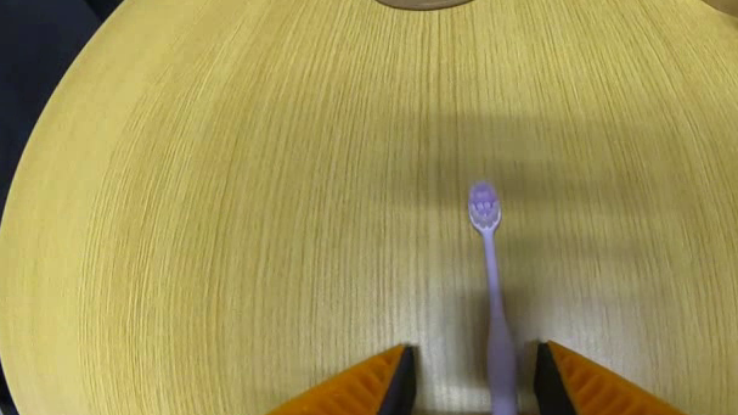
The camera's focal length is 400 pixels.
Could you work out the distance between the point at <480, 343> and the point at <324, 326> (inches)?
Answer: 2.7 inches
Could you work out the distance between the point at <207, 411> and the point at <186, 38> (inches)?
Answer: 12.2 inches
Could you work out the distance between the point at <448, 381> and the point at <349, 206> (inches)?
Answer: 3.9 inches
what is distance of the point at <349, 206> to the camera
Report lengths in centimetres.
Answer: 18.4 centimetres
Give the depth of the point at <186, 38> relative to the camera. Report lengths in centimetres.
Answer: 28.3 centimetres
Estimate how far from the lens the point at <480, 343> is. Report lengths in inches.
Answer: 5.8 inches
